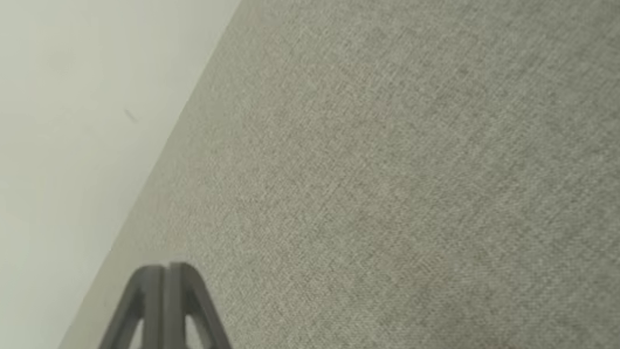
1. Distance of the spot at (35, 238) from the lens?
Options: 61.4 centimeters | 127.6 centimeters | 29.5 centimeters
61.4 centimeters
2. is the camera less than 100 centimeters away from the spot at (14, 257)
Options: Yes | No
Yes
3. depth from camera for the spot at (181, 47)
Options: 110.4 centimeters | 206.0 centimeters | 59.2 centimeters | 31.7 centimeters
59.2 centimeters
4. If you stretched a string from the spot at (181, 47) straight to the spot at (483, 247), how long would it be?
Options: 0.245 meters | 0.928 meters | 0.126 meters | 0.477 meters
0.477 meters
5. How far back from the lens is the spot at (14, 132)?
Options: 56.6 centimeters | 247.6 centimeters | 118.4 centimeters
56.6 centimeters
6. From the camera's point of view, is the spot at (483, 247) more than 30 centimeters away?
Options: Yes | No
No
